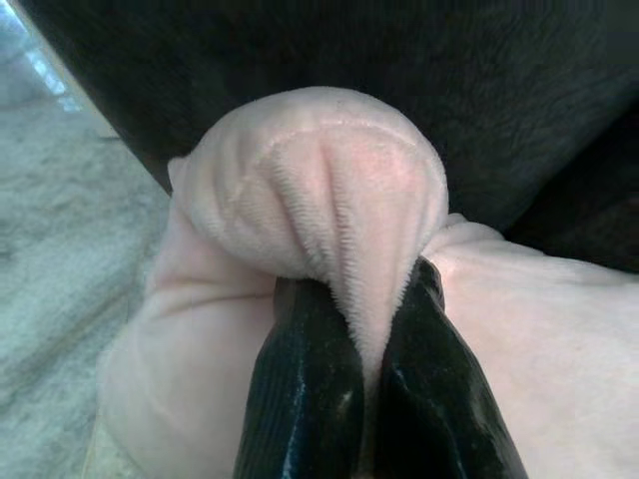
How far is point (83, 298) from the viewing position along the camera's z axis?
427 mm

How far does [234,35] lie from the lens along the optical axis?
0.359 ft

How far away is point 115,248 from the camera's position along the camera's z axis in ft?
1.49

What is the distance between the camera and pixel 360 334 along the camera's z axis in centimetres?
6.1

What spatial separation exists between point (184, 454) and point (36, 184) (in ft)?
1.64

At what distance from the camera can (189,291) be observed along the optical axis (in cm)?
10.9

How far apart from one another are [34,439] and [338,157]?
1.467 feet

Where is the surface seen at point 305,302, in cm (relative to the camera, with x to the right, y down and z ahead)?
(-0.3, 1.1, 6.5)

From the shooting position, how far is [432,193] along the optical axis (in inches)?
3.01

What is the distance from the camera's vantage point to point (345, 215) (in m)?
0.06

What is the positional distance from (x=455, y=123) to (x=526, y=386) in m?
0.08

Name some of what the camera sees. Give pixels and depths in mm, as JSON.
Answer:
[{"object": "dark sofa", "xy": [449, 70], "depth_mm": 112}, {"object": "pink pillow", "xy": [319, 190], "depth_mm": 65}]

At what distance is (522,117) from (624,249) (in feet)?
0.21

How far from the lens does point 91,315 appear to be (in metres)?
0.42

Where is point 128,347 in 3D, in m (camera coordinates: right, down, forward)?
(-0.055, 0.032, 0.113)

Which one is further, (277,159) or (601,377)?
(601,377)

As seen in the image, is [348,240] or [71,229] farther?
[71,229]

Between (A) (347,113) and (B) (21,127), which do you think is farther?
(B) (21,127)
